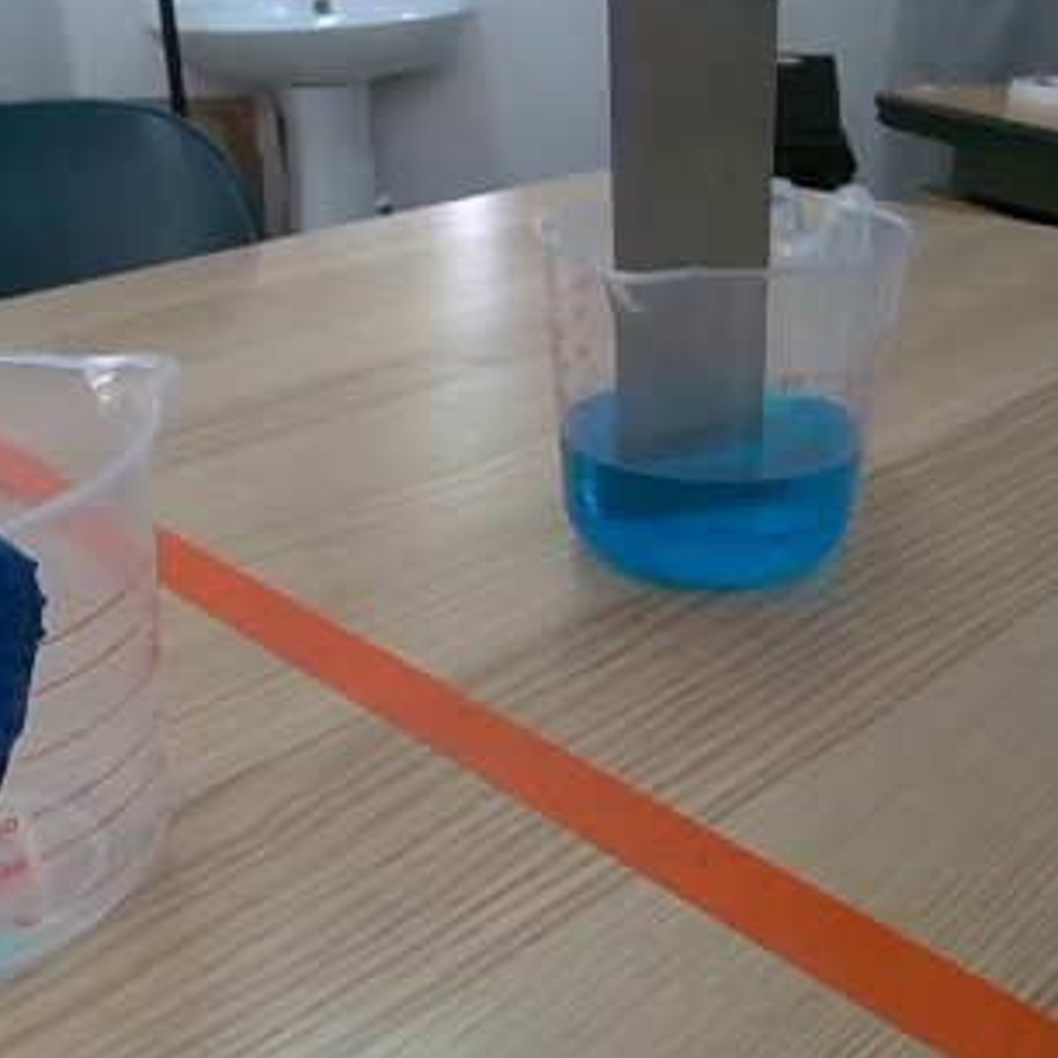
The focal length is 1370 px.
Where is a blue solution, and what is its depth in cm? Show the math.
Position in the image: (719, 518)
Endpoints: (566, 489), (850, 494)
Apparent span = sqrt((850 - 566)^2 + (494 - 489)^2) = 284 px
True span ≈ 7.2 cm
Depth = focal length * true span / apparent span = 1370 * 7.2 / 284 = 34.7 cm
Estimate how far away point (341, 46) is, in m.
2.368
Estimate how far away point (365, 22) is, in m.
2.378
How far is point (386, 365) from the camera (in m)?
0.529
